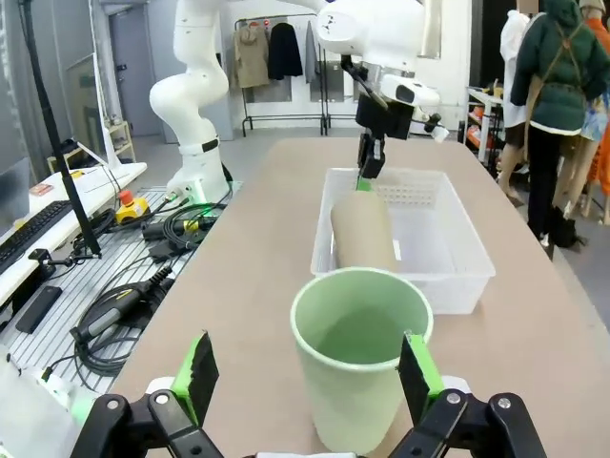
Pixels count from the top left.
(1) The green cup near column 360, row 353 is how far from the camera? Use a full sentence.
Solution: Along the camera's viewing axis, the green cup near column 360, row 353 is 26.5 cm out.
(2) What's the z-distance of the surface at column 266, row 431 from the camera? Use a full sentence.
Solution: The range from the camera to the surface at column 266, row 431 is 29.4 cm.
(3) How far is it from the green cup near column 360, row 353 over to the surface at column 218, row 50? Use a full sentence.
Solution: The segment joining the green cup near column 360, row 353 and the surface at column 218, row 50 has a length of 378.7 cm.
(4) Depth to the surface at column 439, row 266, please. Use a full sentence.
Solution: Measured from the camera, the surface at column 439, row 266 is 48.2 cm away.
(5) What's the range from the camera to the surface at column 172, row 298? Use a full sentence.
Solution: Seen from the camera, the surface at column 172, row 298 lies at a depth of 46.0 cm.
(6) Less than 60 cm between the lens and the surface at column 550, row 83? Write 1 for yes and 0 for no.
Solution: 0
